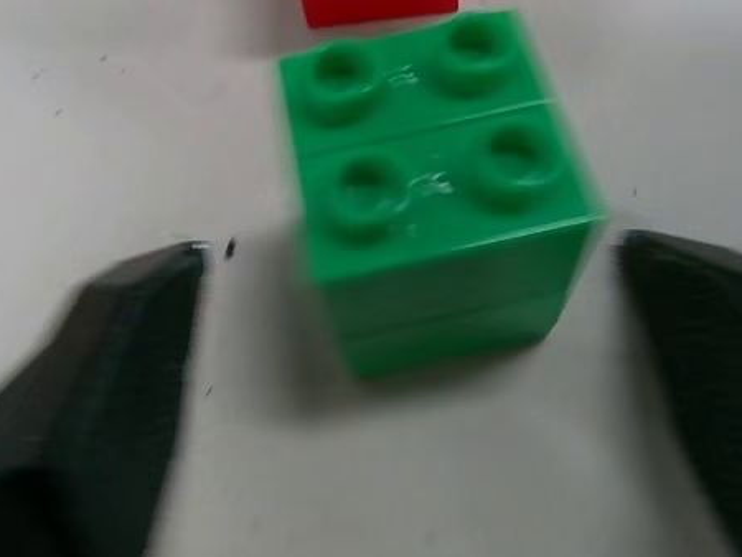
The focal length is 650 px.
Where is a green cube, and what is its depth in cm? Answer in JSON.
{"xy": [452, 208], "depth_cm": 7.5}
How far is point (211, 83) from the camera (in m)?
0.129
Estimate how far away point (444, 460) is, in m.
0.091
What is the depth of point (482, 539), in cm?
8.6
